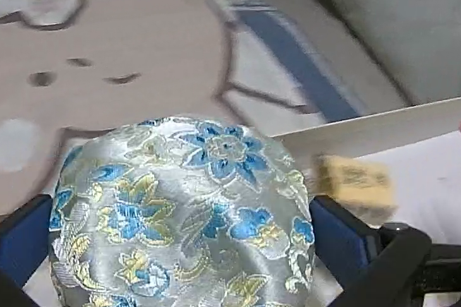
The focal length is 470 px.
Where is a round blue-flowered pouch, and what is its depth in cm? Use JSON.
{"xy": [182, 220], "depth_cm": 12.3}
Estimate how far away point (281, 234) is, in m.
0.12
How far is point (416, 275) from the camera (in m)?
0.08
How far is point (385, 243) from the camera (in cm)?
10.4
